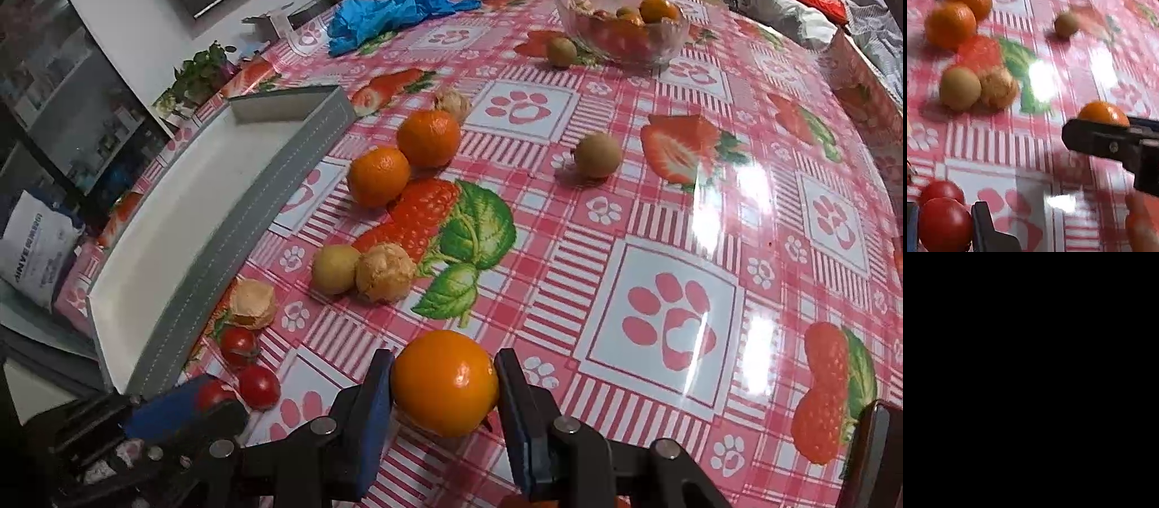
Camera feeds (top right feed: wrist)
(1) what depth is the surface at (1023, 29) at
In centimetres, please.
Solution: It's 27.0 centimetres away.
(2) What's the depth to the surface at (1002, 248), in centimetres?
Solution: Approximately 8.9 centimetres.
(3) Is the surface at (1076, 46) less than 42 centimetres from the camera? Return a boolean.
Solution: True
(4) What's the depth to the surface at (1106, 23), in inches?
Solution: I'd say 14.1 inches.
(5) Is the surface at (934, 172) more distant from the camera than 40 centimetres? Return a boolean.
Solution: False
